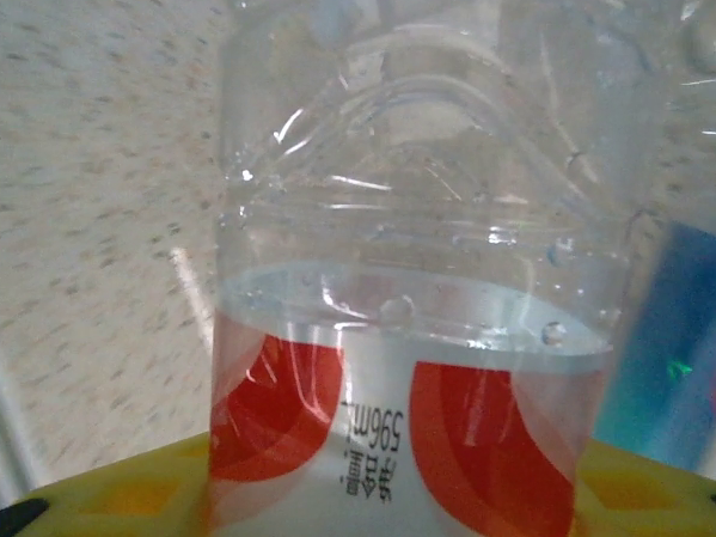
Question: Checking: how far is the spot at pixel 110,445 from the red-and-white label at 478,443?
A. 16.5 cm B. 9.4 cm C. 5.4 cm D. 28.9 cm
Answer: A

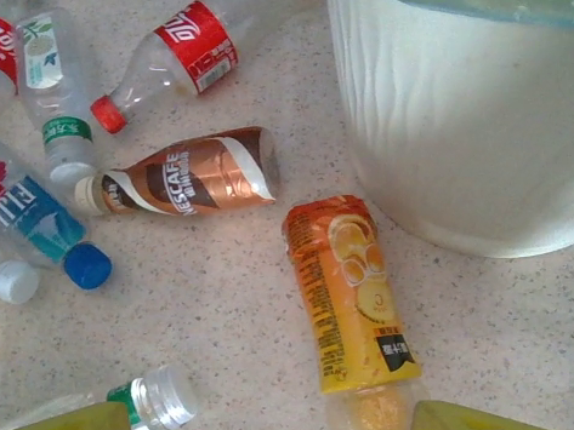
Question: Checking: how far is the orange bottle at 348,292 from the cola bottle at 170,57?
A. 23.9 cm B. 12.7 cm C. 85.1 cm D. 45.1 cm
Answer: A

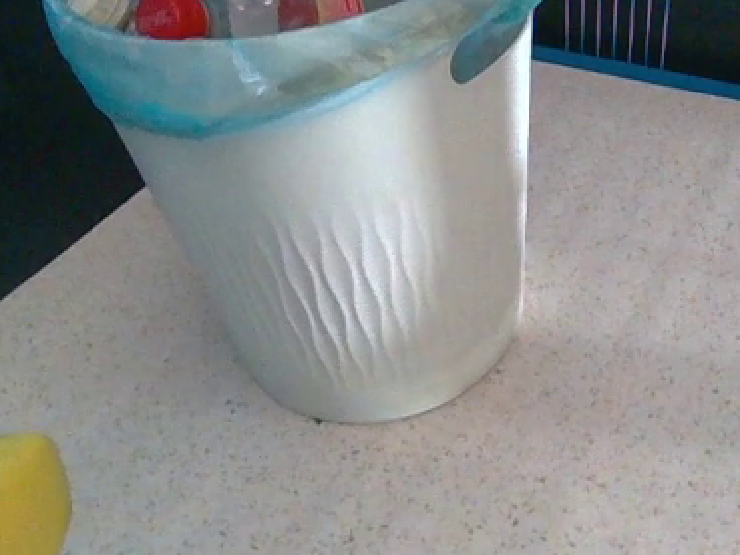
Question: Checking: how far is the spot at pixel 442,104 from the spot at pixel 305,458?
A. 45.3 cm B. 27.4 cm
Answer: B

